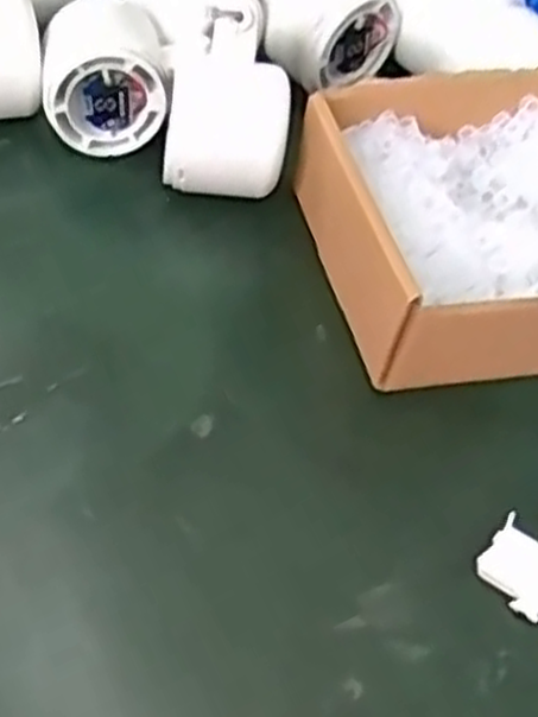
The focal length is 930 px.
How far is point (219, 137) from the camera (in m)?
0.405
